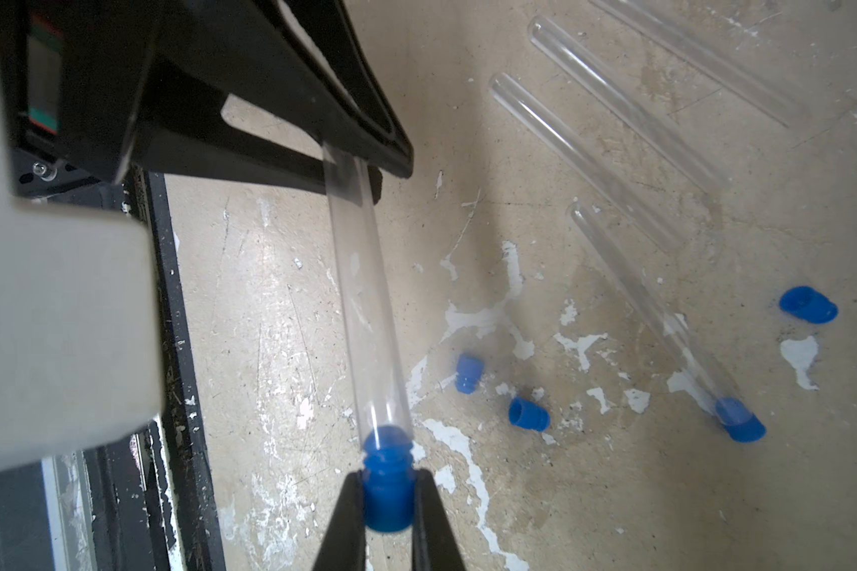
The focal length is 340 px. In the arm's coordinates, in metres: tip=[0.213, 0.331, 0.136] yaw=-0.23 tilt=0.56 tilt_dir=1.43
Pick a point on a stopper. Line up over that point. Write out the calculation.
Stopper: pixel (389, 504)
Going straight down, the gripper lands at: (384, 493)
Gap right in the image: about 0.002 m
Gap up in the image: about 0.004 m
Image right, in the arm's axes = (cos(yaw), sin(yaw)) = (cos(-0.23), sin(-0.23)) = (0.974, -0.228)
Image up, in the arm's axes = (-sin(yaw), cos(yaw)) = (0.228, 0.974)
Move = gap right * image right + gap up * image up = 0.002 * (0.974, -0.228) + 0.004 * (0.228, 0.974) = (0.003, 0.003) m
Goal = tip + move = (0.213, 0.331) + (0.003, 0.003) = (0.216, 0.334) m
Distance to move = sqrt(0.003^2 + 0.003^2) = 0.004 m
Already lined up (within 0.02 m)? 0.004 < 0.02, so yes
